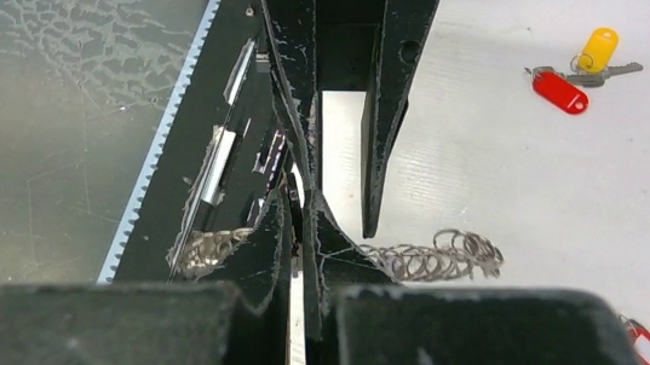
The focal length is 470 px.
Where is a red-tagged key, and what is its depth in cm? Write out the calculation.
Position in the image: (554, 88)
Edge pixels: (535, 75), (585, 109)
Size in pixels = sqrt((585 - 535)**2 + (109 - 75)**2) = 60 px
Real size ~ 5.0 cm
Depth = focal length * real size / size in pixels = 470 * 5.0 / 60 = 39.2 cm
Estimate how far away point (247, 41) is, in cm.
47.3
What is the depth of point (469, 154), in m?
0.403
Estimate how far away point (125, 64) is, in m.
0.493
